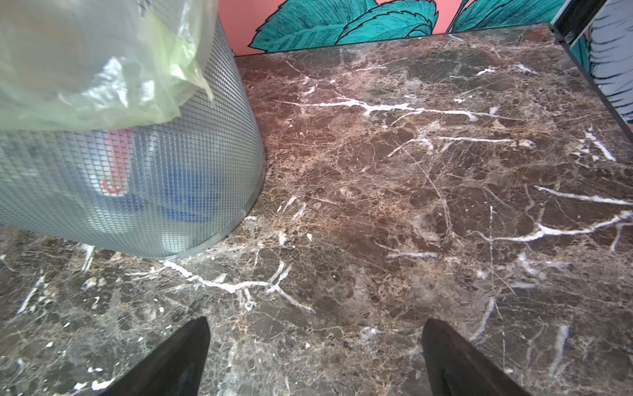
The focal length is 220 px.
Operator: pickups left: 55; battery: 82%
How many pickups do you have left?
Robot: I have 55 pickups left.
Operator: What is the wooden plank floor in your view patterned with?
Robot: It's marble-look, not wooden planks.
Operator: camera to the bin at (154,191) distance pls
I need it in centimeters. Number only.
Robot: 16.8
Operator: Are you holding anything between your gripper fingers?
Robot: No, there is nothing between my gripper fingers.
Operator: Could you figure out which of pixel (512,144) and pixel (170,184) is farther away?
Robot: pixel (512,144)
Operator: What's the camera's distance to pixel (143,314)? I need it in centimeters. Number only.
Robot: 22.9
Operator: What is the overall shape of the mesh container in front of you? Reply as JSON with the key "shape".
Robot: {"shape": "round"}
